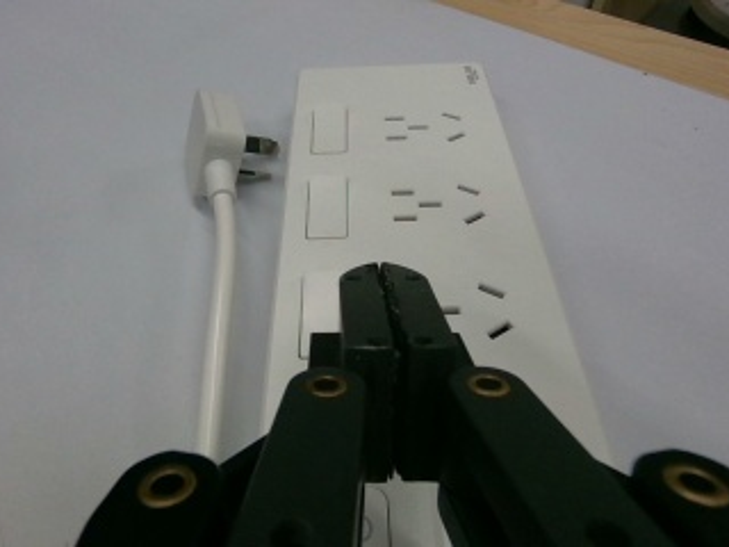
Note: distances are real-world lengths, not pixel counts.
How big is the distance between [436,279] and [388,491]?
6.4 centimetres

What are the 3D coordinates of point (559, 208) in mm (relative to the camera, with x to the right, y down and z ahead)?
(79, -26, 205)

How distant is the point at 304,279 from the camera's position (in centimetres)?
15.0

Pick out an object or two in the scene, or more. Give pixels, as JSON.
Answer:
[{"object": "cable", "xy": [217, 308]}]

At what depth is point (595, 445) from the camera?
116 millimetres

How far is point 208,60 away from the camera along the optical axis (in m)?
0.283

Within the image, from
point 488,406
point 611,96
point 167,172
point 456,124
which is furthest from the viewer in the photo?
point 611,96

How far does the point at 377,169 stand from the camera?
183 mm

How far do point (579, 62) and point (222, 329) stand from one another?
23.9cm

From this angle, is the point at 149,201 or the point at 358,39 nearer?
the point at 149,201

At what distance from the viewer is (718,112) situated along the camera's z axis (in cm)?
24.1

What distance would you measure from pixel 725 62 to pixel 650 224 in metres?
0.180

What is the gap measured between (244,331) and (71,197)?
11.3 centimetres

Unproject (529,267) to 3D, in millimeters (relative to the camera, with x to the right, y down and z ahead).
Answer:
(50, -2, 154)

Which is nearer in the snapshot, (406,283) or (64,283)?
(406,283)

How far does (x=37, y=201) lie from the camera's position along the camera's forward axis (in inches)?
8.30

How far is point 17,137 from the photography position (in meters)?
0.240

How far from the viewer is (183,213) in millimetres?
206
